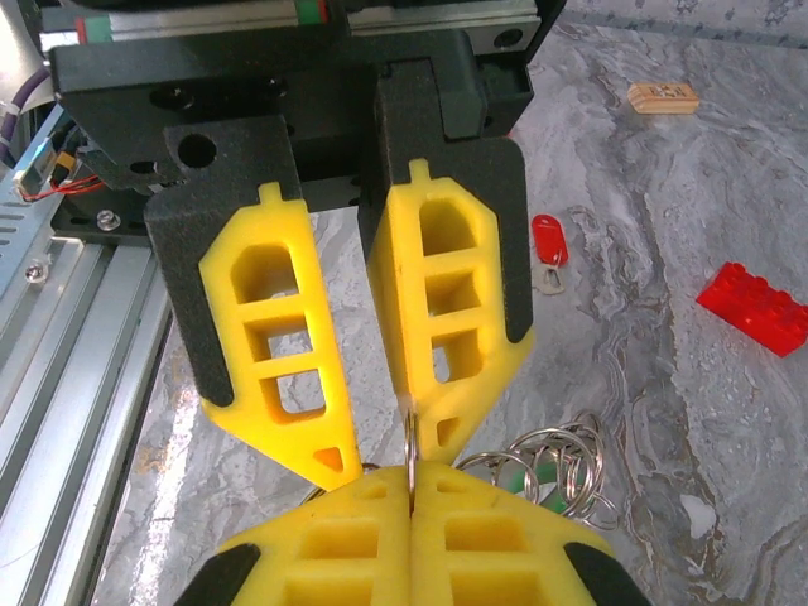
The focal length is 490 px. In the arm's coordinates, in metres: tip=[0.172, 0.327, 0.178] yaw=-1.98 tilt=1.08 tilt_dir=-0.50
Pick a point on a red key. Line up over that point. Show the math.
Red key: at (547, 240)
Spot straight below the gripper: (358, 591)
Error right in the image: about 0.126 m
Error up in the image: about 0.218 m
Image right, in the arm's axes = (cos(yaw), sin(yaw)) = (cos(-1.98), sin(-1.98)) = (-0.398, -0.917)
Image up, in the arm's axes = (-sin(yaw), cos(yaw)) = (0.917, -0.398)
Move = error right * image right + error up * image up = 0.126 * (-0.398, -0.917) + 0.218 * (0.917, -0.398) = (0.150, -0.202) m
New position = tip + move = (0.172, 0.327) + (0.150, -0.202) = (0.322, 0.125) m
Distance to move = sqrt(0.150^2 + (-0.202)^2) = 0.252 m
Lined up to begin with (within 0.02 m)? 0.252 >= 0.02, so no
